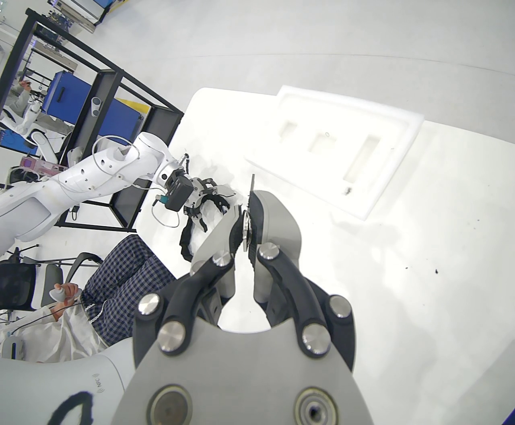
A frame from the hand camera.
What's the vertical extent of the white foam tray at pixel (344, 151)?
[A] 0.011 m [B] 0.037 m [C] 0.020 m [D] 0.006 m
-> B
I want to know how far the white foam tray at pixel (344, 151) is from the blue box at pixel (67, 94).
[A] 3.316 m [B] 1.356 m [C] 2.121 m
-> C
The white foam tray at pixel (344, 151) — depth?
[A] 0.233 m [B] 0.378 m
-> B
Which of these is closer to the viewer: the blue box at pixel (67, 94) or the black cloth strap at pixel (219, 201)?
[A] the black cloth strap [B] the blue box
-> A
